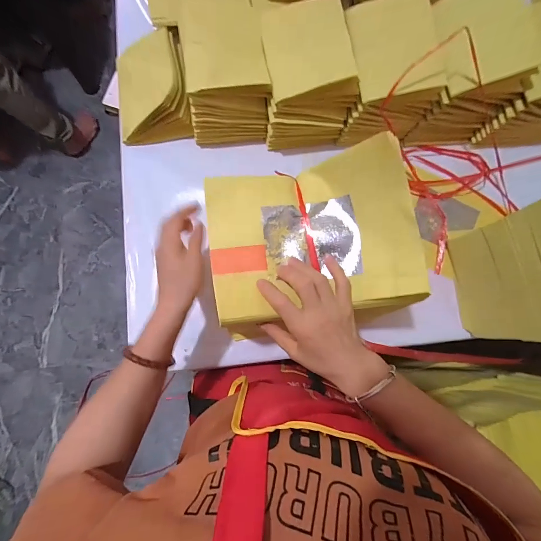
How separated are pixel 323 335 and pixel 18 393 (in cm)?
157.9

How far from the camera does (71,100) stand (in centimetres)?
149.3

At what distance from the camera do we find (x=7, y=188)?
1.493 m

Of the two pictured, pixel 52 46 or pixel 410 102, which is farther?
pixel 52 46

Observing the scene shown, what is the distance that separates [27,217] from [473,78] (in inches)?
67.62

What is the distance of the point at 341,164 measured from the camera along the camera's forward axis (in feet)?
1.073

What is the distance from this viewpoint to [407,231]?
0.300m

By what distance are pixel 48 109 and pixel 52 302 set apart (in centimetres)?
80.4

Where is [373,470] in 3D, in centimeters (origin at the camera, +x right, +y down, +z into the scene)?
(6.7, 12.9, 19.8)

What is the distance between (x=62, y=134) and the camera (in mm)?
1333

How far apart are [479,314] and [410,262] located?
251 millimetres

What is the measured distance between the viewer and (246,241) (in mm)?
350

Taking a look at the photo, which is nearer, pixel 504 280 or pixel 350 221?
pixel 350 221

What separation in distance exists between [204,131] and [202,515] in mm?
480

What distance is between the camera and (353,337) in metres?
0.316

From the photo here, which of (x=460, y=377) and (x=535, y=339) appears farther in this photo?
(x=460, y=377)

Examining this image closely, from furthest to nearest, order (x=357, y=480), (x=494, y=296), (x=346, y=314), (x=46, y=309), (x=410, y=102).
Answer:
1. (x=46, y=309)
2. (x=410, y=102)
3. (x=494, y=296)
4. (x=346, y=314)
5. (x=357, y=480)

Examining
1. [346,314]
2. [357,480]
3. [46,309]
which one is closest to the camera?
[357,480]

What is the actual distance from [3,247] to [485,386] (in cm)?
189.3

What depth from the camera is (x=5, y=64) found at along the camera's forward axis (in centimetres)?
103.2

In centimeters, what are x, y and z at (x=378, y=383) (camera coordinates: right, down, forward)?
(10.7, 11.2, 30.2)

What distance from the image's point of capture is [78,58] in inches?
56.17

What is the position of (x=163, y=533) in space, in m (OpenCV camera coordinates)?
(-0.056, 0.139, 0.162)
